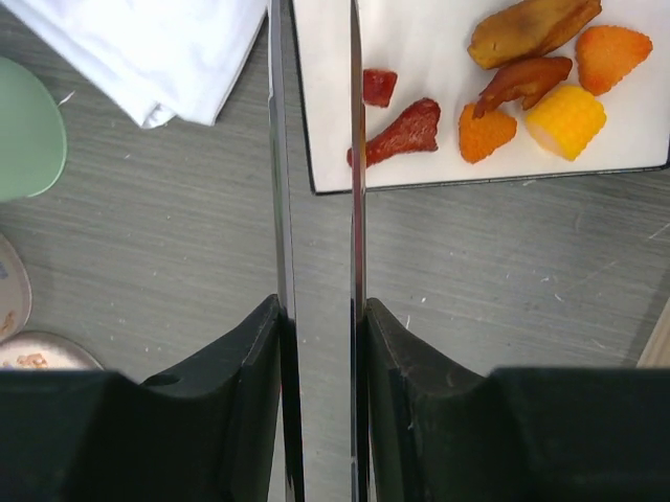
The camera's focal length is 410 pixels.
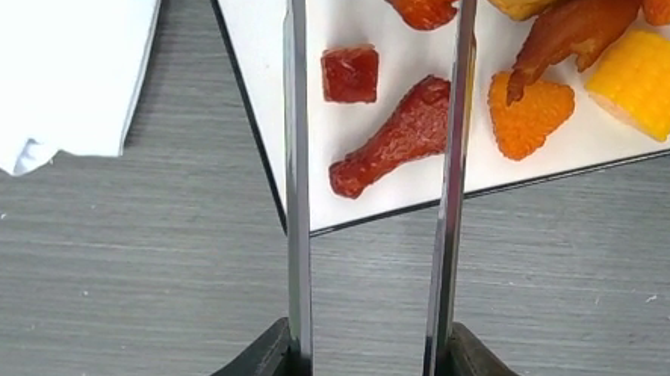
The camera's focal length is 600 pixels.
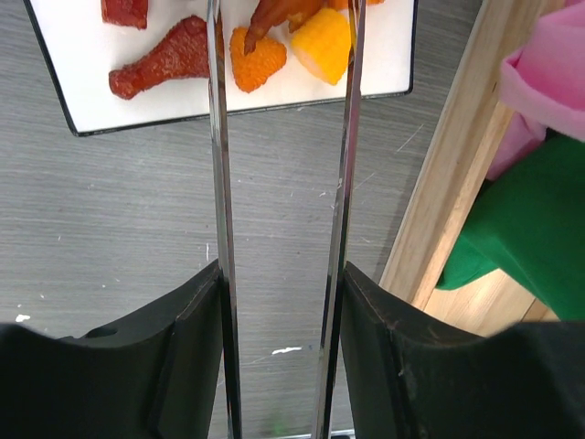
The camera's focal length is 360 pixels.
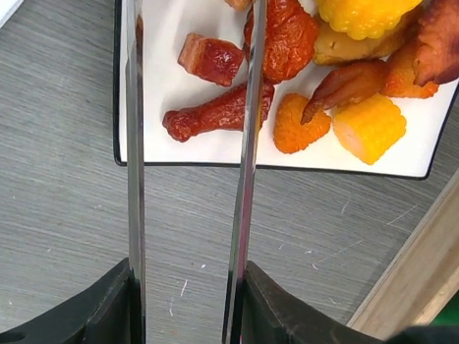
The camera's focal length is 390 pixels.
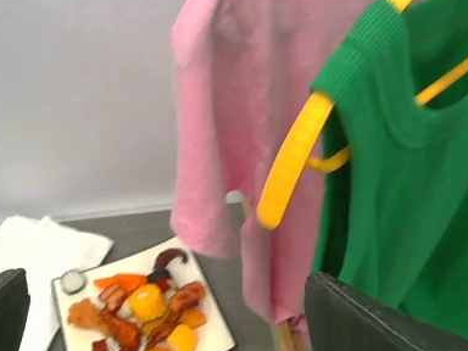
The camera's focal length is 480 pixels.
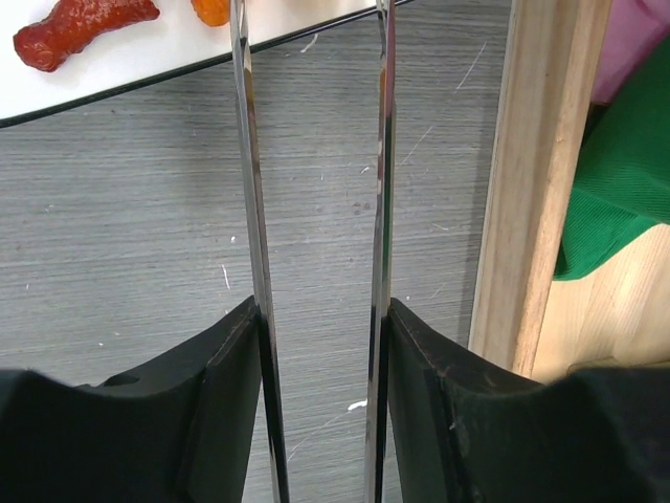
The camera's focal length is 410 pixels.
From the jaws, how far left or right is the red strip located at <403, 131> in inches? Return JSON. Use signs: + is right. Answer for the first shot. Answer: {"right_in": 1.8}
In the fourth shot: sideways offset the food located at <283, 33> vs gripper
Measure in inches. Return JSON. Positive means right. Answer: {"right_in": 1.8}
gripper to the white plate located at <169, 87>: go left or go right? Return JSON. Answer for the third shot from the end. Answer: {"estimate": "left"}
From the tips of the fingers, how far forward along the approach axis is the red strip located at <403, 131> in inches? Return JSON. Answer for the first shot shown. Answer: {"estimate_in": 5.3}
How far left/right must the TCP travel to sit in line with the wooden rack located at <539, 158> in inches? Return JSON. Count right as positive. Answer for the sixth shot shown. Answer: {"right_in": 4.4}
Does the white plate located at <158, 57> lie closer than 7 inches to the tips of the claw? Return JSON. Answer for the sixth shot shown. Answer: {"estimate": true}
